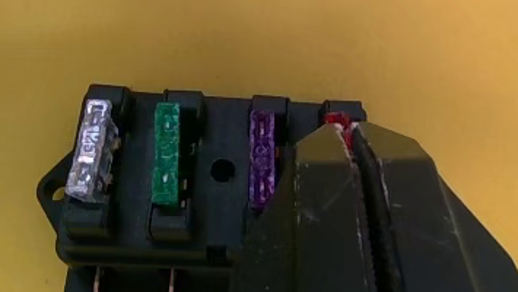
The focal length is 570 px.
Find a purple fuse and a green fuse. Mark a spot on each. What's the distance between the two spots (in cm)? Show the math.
Purple fuse: at (260, 120), depth ~ 12.4 cm
Green fuse: at (167, 113), depth ~ 12.1 cm
Difference across the image ~ 2.0 cm
Depth difference = 12.4 - 12.1 = 0.3 cm
Total distance = sqrt(difference across the image**2 + depth difference**2) = sqrt(2.0**2 + 0.3**2) = 2.0 cm
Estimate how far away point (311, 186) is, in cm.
7.2
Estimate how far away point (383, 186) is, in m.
0.072
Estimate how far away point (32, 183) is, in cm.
13.4
